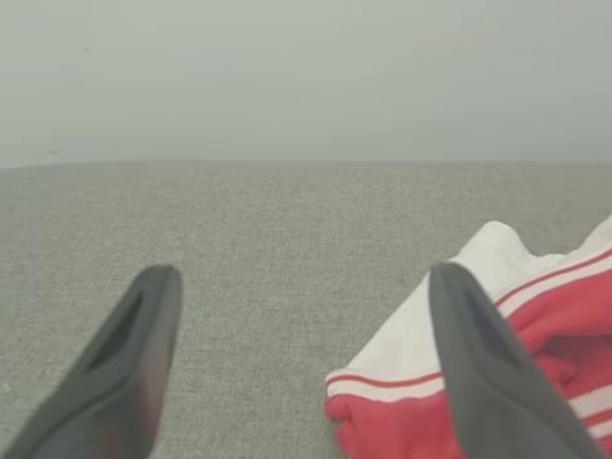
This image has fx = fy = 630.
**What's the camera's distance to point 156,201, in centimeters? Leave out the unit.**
42.9

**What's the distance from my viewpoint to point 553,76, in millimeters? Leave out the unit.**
586

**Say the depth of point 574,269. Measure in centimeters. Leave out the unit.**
24.2

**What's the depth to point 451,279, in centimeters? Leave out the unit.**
9.8

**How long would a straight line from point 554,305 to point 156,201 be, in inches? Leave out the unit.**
11.2

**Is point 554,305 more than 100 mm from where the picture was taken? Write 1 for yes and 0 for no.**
1

